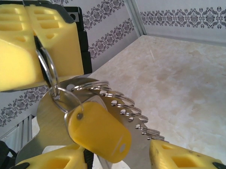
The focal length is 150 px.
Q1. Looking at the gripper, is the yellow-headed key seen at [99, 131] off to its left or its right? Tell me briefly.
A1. Left!

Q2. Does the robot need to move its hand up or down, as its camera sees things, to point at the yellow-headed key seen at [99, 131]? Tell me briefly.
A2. Up, in the camera frame.

